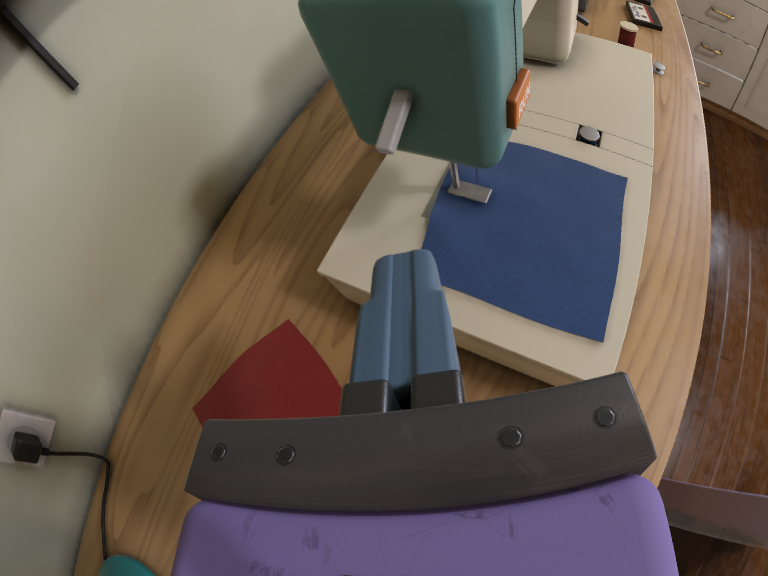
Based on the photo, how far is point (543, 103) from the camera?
322mm

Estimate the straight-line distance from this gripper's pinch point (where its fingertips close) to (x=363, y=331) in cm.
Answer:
4.1

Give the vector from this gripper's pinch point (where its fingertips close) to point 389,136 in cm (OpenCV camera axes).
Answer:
(-0.8, -7.9, 4.2)

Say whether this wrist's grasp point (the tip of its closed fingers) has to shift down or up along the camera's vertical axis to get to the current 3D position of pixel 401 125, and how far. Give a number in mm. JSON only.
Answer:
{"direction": "up", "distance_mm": 85}

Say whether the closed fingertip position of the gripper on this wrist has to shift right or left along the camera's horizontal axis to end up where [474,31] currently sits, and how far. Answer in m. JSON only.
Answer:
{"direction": "right", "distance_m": 0.026}

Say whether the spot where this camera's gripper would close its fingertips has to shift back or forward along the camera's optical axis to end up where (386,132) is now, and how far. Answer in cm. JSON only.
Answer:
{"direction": "forward", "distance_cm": 4.2}

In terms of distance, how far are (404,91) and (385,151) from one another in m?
0.035

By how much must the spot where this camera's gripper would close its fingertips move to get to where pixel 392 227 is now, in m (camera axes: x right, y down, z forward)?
(-0.003, -0.054, 0.178)

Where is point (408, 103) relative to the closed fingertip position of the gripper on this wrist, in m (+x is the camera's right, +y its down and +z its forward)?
(0.002, -0.098, 0.040)

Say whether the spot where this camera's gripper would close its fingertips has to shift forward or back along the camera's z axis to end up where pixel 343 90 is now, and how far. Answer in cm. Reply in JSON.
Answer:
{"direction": "forward", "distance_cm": 5.9}

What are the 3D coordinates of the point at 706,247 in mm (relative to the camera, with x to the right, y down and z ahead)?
(355, -45, 283)

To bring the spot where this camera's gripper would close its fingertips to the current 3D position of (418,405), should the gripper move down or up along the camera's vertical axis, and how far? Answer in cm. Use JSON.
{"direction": "down", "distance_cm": 2.3}

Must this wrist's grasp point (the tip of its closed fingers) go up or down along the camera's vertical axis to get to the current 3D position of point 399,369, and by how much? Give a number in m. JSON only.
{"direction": "down", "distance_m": 0.017}

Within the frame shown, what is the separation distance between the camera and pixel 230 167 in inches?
18.52

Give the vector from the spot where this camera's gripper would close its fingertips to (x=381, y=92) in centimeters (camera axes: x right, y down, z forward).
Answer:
(-1.2, -10.9, 4.8)

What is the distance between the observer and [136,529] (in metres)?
0.328

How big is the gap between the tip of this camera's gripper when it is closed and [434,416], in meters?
0.071

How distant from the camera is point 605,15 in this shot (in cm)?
46.6
